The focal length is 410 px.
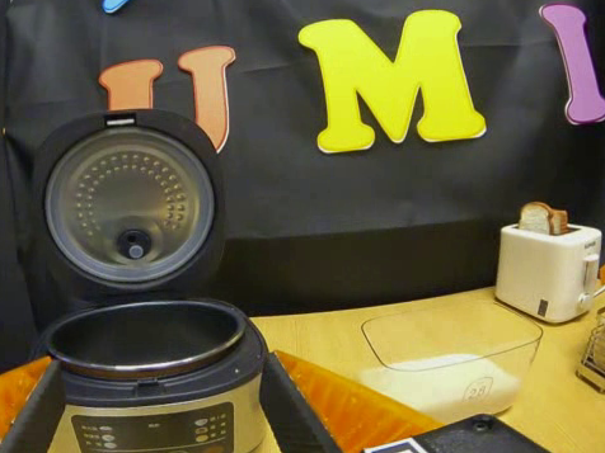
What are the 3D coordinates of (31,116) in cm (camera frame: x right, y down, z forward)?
(-59.5, -28.4, 72.2)

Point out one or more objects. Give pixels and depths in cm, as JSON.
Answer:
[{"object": "open cooker", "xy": [154, 380], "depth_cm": 25.6}]

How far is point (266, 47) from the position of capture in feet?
2.353

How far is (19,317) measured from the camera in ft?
2.484

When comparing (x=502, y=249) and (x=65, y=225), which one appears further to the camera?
(x=502, y=249)

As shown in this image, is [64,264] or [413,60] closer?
[64,264]

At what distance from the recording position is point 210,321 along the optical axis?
1.226 ft

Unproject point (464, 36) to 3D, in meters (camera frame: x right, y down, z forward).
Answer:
(0.343, -0.382, 0.649)

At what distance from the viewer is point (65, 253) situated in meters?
0.368

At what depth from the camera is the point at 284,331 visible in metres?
0.703

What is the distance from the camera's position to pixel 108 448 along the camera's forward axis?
0.749 feet

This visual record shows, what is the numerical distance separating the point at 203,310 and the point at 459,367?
0.302 m

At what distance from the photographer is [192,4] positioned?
71.7 cm

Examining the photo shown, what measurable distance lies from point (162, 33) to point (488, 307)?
90.7 centimetres

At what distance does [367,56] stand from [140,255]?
567mm

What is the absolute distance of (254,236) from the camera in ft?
2.466

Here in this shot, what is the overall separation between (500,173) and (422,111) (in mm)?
201
